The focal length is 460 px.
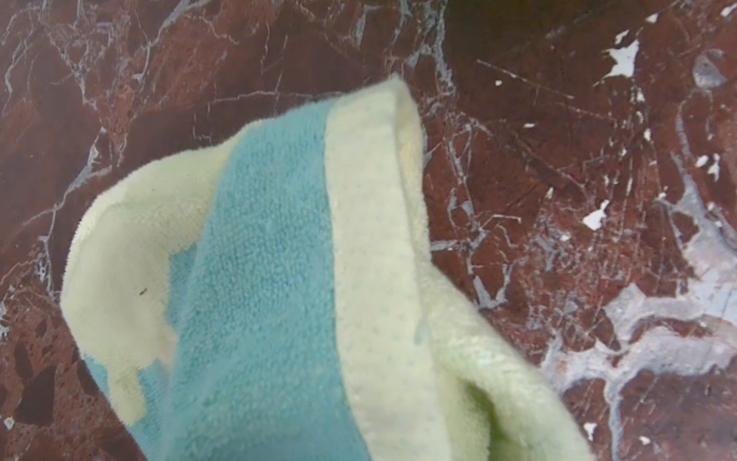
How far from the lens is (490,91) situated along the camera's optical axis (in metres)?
0.179

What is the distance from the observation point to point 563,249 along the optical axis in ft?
0.527

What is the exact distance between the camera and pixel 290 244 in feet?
0.317

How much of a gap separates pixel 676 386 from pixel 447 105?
0.362 feet

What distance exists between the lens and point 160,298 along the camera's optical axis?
0.141 m

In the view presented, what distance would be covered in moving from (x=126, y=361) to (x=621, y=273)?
0.548 feet

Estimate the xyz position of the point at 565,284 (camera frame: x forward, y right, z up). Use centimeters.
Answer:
(15.8, 6.1, -1.7)

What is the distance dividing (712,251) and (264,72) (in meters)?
0.170

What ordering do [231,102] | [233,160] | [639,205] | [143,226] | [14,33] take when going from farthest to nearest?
[14,33], [231,102], [639,205], [143,226], [233,160]

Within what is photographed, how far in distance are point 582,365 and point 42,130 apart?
0.267 m

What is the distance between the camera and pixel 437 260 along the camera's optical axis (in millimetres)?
169

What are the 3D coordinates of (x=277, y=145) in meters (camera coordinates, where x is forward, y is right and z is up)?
(0.110, -0.022, 0.018)

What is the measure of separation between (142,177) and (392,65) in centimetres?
10.3

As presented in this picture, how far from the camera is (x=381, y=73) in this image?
0.191 m

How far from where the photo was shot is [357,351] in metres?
0.082

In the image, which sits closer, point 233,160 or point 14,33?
point 233,160

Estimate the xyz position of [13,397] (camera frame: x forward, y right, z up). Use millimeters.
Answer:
(199, -173, -76)

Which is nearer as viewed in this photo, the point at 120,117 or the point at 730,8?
the point at 730,8

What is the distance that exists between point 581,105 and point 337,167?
0.107m

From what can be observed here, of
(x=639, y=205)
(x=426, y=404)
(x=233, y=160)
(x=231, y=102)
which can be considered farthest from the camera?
(x=231, y=102)

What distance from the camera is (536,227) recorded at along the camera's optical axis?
16.4cm

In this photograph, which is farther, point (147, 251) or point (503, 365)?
point (147, 251)

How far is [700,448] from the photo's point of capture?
14.0 cm
